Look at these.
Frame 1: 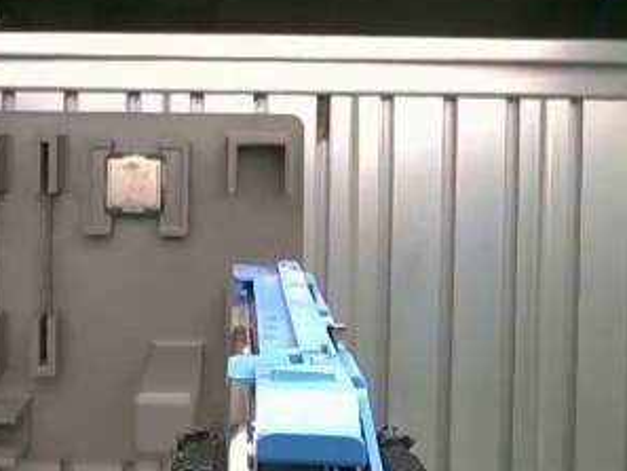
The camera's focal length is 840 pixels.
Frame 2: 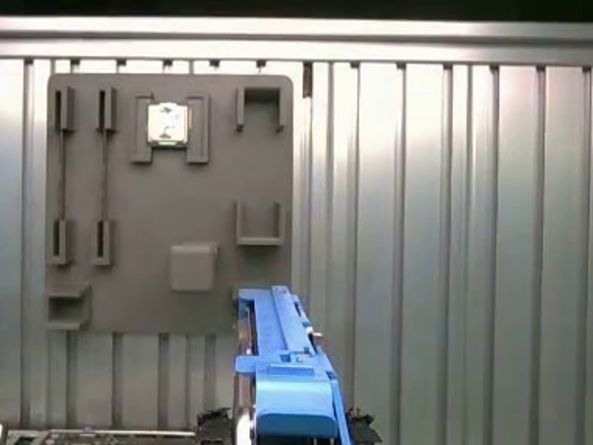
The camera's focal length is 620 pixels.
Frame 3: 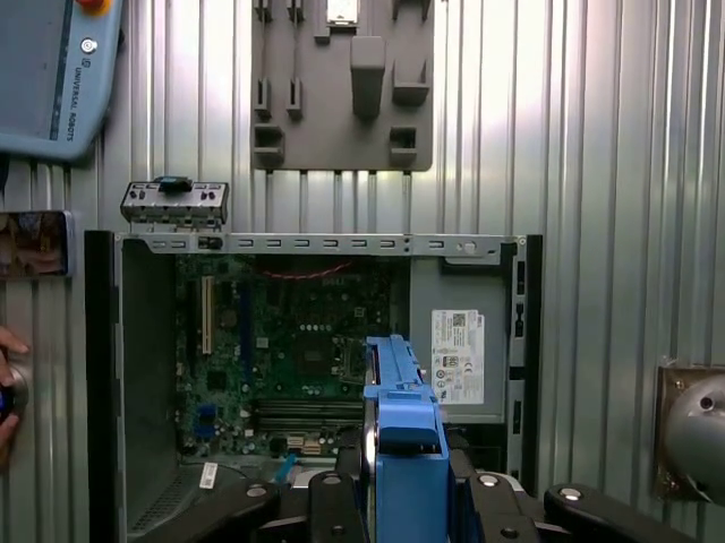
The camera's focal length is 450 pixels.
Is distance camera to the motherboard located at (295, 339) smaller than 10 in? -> no
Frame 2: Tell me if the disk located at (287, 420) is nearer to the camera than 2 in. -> no
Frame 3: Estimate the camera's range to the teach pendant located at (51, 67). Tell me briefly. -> Close to 19.2 in.
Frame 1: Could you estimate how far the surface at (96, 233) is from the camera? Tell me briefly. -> That's 19.9 in.
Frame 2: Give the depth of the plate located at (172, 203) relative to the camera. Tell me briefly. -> Approximately 20.2 in.
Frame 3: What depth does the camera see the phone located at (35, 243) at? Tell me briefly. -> It's about 20.2 in away.
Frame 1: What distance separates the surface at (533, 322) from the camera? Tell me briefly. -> That's 21.9 in.
